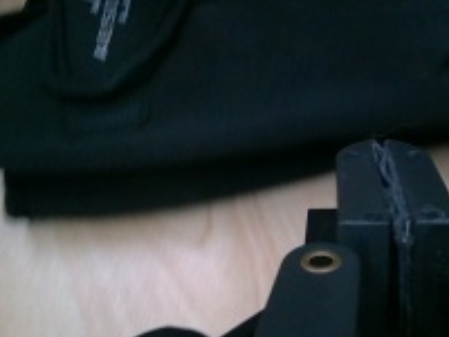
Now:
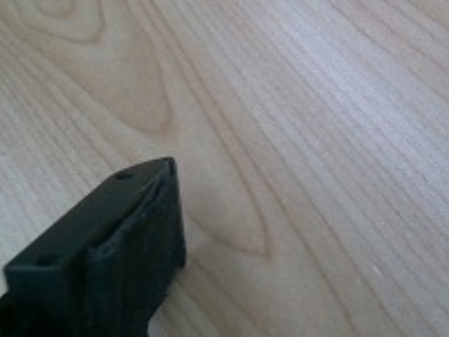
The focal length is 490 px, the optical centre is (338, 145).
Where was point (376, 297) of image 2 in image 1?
out of view
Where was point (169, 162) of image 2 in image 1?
on the gripper
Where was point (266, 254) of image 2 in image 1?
out of view
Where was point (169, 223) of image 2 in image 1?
on the gripper
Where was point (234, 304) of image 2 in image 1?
out of view
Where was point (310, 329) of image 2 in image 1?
out of view
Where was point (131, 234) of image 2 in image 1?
on the gripper
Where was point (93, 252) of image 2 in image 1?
on the gripper
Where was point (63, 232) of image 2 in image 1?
on the gripper
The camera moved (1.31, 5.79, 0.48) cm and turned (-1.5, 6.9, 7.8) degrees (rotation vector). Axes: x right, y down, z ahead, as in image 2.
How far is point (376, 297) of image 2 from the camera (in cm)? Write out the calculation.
Same point in image 1: out of view, so can't triangulate
Estimated depth: about 9.7 cm
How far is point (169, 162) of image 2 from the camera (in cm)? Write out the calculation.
Same point in image 1: it moves with the camera, so can't triangulate
Estimated depth: about 8.4 cm
